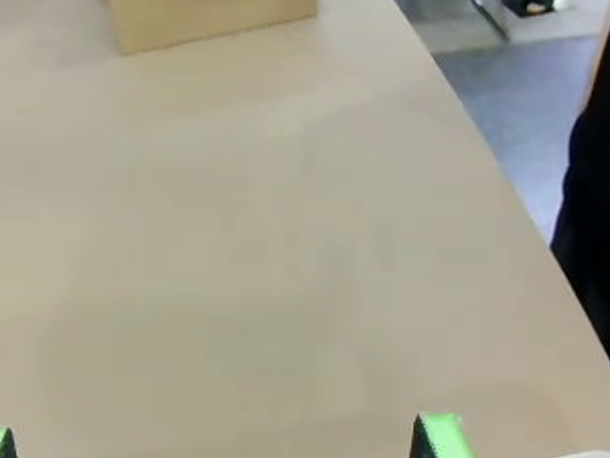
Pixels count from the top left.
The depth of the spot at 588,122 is 72.7 centimeters.
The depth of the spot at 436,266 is 59.5 centimeters.
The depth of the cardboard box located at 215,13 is 81.7 centimeters.
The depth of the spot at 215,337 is 55.2 centimeters.
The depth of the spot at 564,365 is 52.7 centimeters.
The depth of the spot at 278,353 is 54.2 centimeters.
